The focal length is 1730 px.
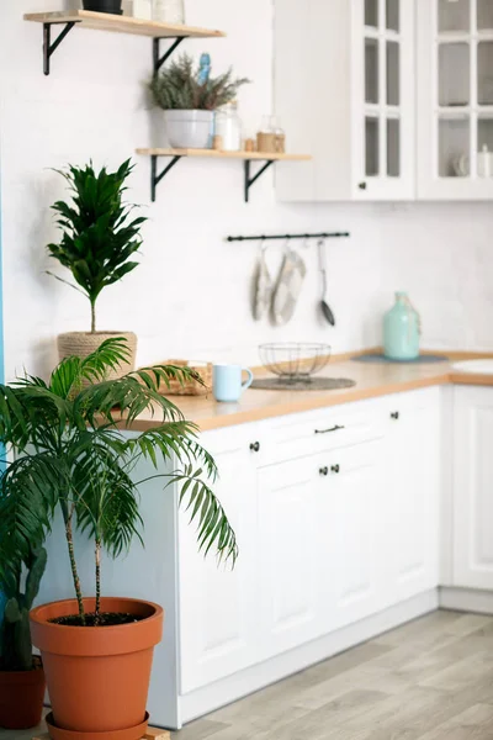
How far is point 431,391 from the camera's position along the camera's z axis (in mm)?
5981

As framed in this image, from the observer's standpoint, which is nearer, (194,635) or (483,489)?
(194,635)

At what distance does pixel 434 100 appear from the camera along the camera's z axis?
6.39 m

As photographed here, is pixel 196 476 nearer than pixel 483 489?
Yes

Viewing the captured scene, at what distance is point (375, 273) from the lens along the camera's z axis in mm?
6939

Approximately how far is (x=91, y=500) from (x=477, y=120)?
2699 mm

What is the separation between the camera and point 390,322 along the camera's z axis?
668 cm

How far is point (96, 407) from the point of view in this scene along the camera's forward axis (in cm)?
417

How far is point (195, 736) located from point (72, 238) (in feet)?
4.72

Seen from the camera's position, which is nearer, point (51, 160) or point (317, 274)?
point (51, 160)

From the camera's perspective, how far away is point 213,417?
4.64 metres

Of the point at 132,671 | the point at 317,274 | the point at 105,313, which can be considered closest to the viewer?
the point at 132,671

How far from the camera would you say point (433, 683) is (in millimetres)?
5090

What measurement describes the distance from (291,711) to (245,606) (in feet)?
1.05

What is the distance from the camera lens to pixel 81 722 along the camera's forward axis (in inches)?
167

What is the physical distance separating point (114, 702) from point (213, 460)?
0.68 metres

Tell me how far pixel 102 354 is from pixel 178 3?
1366mm

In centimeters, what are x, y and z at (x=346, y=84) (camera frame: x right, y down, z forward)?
(35, -100, 604)

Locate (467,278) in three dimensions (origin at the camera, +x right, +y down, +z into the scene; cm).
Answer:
(87, -36, 681)

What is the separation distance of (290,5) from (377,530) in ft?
6.26

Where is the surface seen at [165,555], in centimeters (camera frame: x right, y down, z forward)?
(-21, 49, 457)

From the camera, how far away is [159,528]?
4.57 meters

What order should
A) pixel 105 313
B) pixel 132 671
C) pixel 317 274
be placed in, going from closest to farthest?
1. pixel 132 671
2. pixel 105 313
3. pixel 317 274
